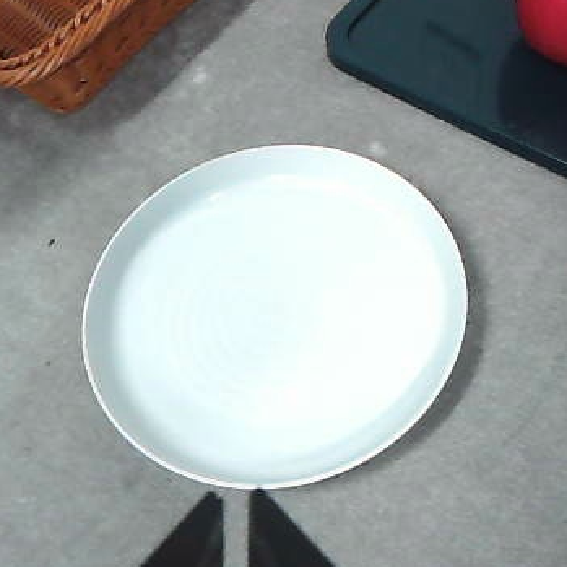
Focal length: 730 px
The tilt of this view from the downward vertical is 31 degrees.
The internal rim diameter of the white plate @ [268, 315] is 0.177 m.
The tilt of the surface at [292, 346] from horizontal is 0 degrees.
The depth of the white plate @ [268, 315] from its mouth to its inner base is 0.013 m.
